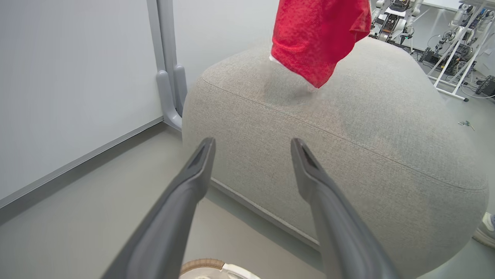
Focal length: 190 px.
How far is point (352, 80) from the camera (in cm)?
37.9
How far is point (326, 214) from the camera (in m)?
0.07
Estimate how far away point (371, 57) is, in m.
0.54
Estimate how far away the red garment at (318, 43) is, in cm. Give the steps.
Actual size ≈ 12.7 cm
Endpoints: (273, 43), (354, 43)
Apparent size = 354 - 273 = 81 px
Depth = focal length * actual size / apparent size = 190 * 12.7 / 81 = 29.8 cm
